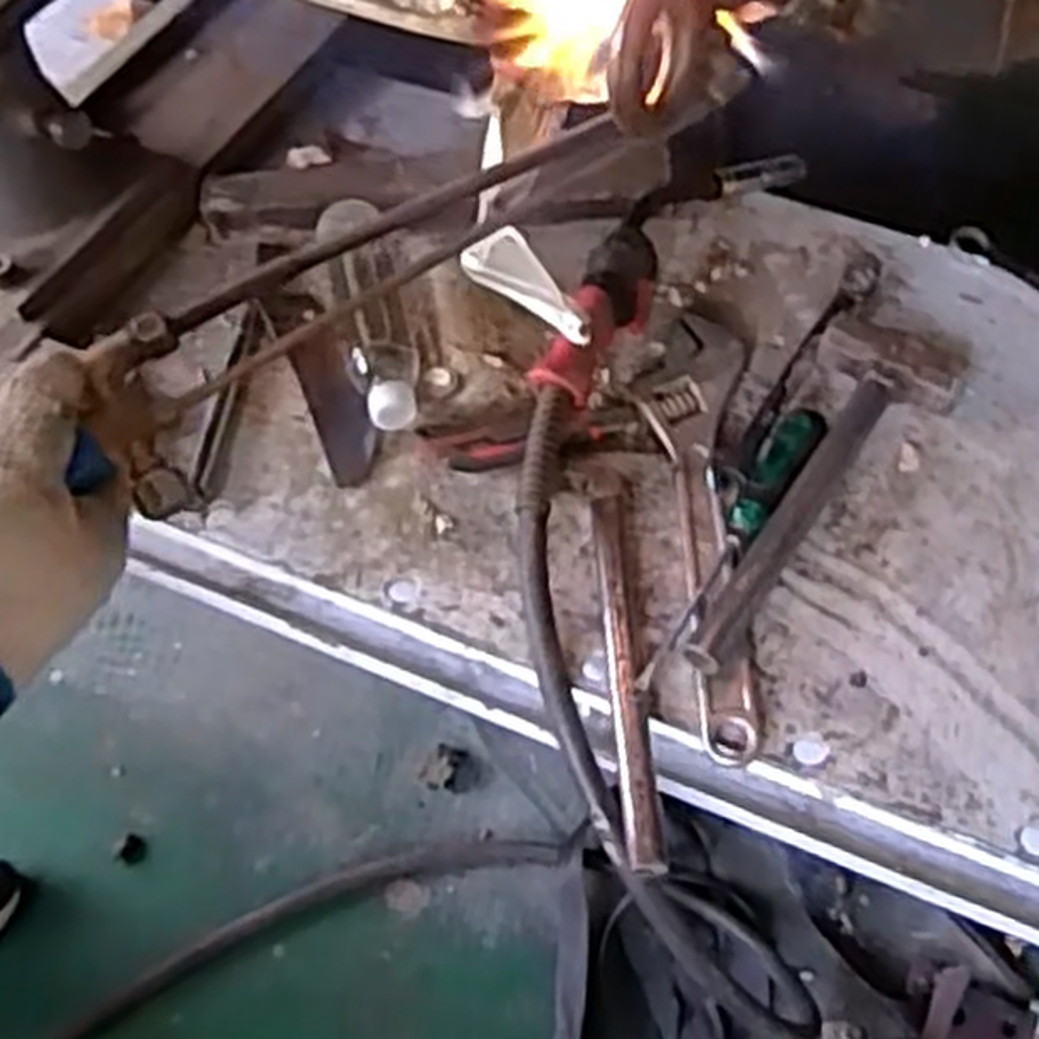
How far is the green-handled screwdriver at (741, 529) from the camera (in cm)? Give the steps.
Opposite edges: (811, 409), (634, 690)
Actual size across the view ~ 22.8 cm
Size in pixels = sqrt((811 - 634)**2 + (690 - 409)**2) = 332 px
Focal length ~ 1240 px
Distance = focal length * actual size / size in pixels = 1240 * 22.8 / 332 = 85.2 cm
